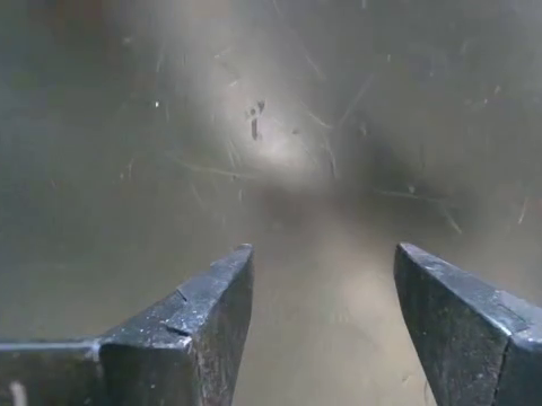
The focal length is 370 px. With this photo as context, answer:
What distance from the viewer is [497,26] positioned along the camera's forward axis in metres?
0.16

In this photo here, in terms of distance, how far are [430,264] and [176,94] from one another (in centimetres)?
16.3

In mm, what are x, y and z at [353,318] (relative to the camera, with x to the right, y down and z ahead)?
(43, 60, 187)

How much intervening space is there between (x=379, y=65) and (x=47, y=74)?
7.34 inches

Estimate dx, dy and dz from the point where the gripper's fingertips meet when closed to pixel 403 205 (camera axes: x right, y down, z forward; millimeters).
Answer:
(47, -18, 69)

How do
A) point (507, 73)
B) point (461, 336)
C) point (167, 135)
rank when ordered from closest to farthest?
point (461, 336), point (507, 73), point (167, 135)

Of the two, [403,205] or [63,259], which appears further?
[63,259]

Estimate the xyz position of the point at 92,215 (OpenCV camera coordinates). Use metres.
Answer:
(-0.103, 0.008, 0.220)

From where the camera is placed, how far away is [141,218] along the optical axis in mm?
212

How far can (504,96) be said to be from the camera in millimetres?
162

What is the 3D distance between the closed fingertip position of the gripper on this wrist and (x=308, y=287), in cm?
8.8

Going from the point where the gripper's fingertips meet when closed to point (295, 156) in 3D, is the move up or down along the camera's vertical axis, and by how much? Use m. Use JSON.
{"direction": "up", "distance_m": 0.043}

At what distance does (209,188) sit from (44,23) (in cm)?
13.6

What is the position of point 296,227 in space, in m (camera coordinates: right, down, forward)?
(0.014, 0.013, 0.191)

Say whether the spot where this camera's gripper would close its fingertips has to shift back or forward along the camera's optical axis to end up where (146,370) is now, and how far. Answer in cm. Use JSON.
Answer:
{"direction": "back", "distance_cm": 6.5}

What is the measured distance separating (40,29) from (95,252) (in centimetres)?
13.1

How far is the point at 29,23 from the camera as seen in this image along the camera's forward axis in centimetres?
22.0

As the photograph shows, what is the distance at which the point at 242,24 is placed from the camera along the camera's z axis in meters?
0.19

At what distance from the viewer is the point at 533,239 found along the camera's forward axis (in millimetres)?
164

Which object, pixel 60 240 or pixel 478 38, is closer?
pixel 478 38

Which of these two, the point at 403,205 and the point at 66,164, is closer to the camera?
the point at 403,205

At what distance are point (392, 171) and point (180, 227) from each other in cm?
11.7

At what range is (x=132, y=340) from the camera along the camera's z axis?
0.06 metres

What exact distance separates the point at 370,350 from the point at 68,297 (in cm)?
17.9

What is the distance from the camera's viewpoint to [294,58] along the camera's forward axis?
0.607 ft

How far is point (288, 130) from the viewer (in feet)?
0.62

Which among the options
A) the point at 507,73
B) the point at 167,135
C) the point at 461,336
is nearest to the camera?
the point at 461,336
